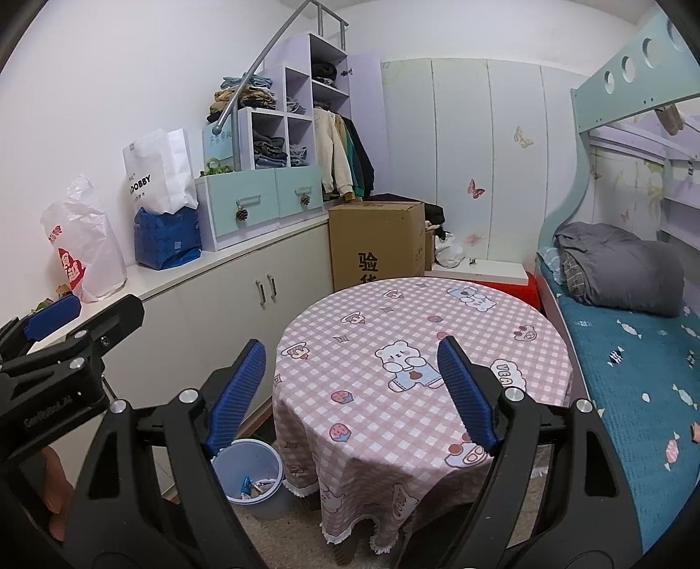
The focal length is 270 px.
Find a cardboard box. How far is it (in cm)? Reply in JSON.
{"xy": [428, 233], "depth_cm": 160.6}
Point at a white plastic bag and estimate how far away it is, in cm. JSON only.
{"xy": [156, 160], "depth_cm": 70.9}
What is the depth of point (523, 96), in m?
1.265
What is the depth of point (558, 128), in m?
1.225
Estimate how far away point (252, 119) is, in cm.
107.6
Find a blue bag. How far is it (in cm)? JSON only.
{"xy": [166, 240], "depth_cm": 78.8}
